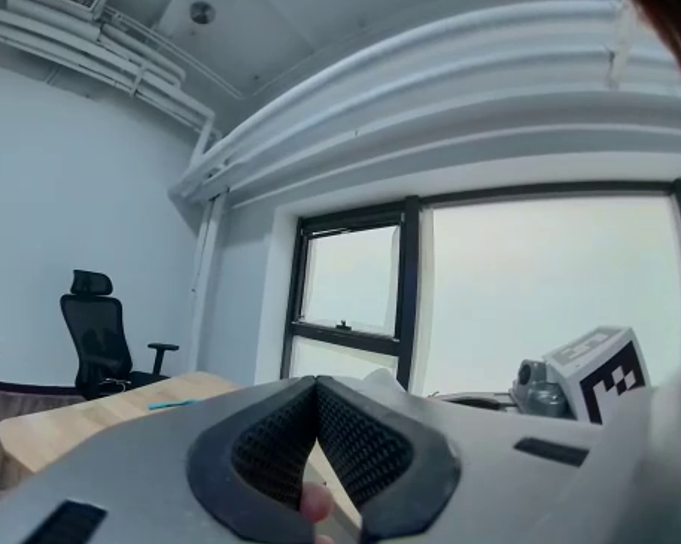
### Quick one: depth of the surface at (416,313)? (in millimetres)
1203 millimetres

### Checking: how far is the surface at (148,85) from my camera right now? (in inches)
44.9 inches

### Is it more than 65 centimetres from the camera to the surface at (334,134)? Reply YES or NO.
YES

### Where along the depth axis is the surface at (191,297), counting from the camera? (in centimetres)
165.9 centimetres

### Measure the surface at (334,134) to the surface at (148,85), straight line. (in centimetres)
178.8 centimetres

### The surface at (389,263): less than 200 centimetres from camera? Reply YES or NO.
YES

